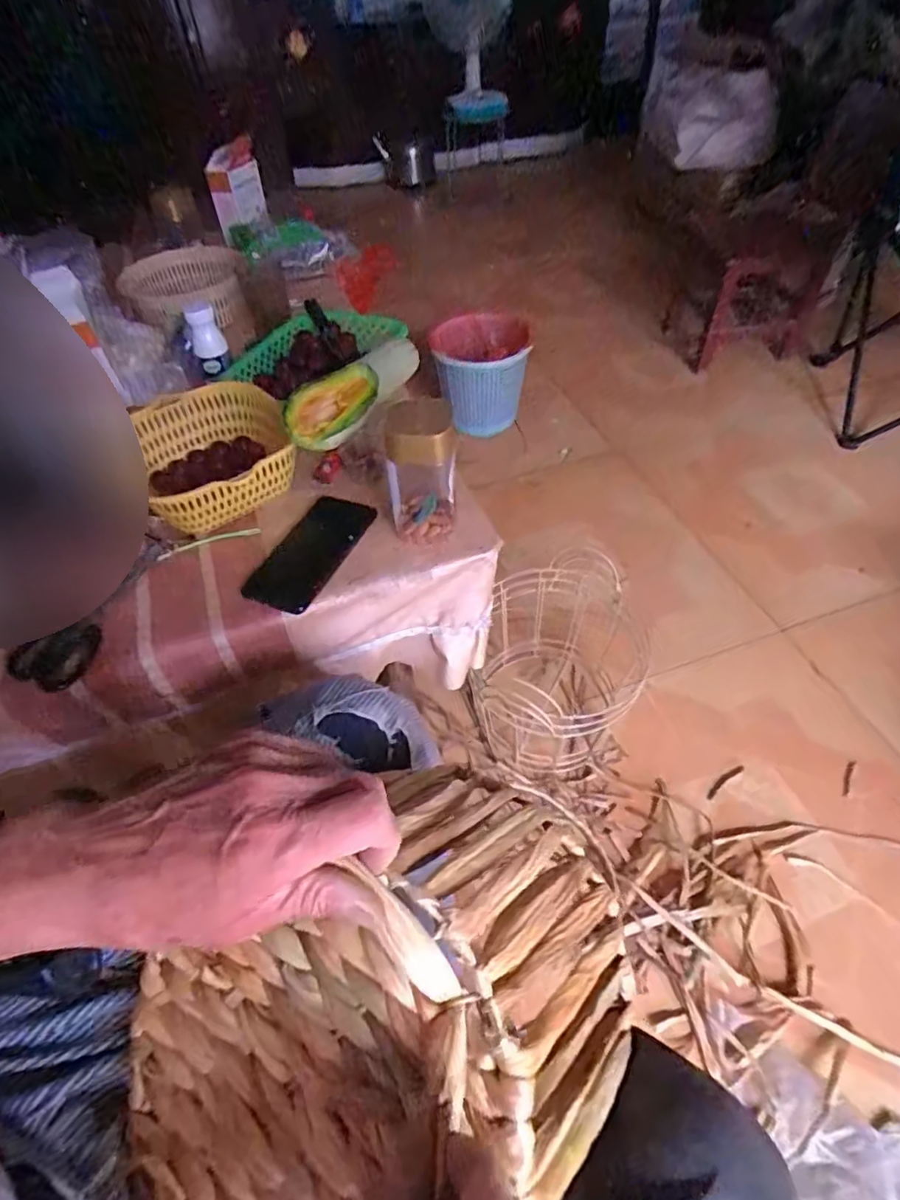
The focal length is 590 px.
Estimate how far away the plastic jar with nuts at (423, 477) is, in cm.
60.2
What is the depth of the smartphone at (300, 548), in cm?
63.7
